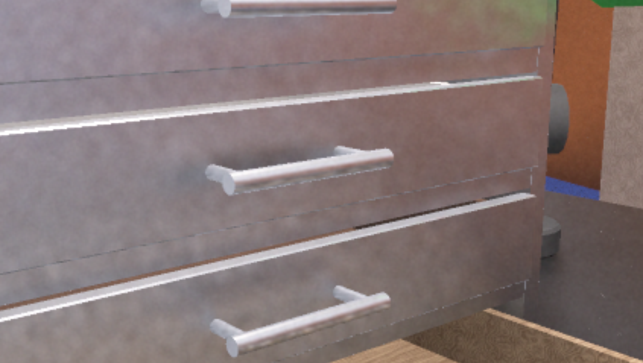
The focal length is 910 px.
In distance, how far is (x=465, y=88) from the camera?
23.18 inches

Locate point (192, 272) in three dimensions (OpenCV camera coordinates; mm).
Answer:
(-68, 48, 478)

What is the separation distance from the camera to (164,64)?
444 mm

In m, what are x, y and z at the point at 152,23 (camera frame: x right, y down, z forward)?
(-0.081, -0.076, 0.436)

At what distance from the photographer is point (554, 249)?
107.8 centimetres

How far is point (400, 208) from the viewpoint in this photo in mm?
585

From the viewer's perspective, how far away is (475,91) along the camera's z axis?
595 millimetres

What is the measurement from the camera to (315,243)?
532mm

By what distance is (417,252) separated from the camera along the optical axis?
0.585 metres

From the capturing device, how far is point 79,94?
43.1 cm

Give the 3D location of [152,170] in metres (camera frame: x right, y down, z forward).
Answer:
(-0.083, -0.005, 0.449)

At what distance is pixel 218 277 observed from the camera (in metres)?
0.486
